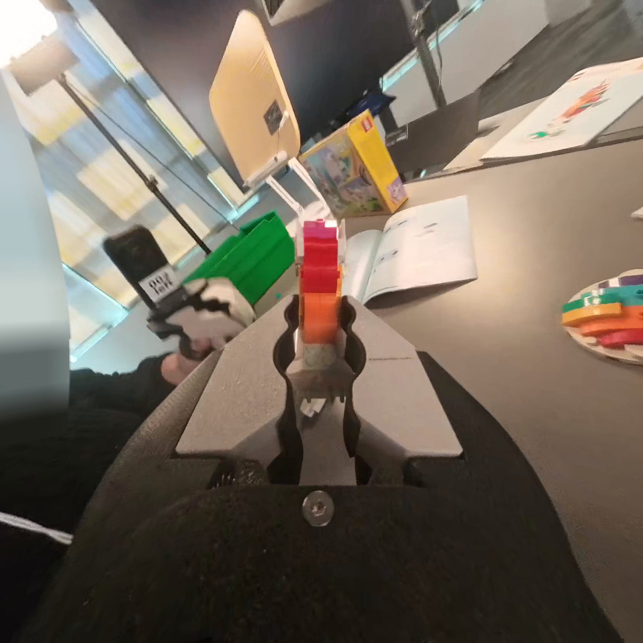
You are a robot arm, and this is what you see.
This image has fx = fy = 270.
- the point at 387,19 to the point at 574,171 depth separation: 120 centimeters
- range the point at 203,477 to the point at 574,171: 38 centimeters
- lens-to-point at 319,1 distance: 54 centimeters
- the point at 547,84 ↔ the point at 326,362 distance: 359 centimeters
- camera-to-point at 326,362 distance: 13 centimeters
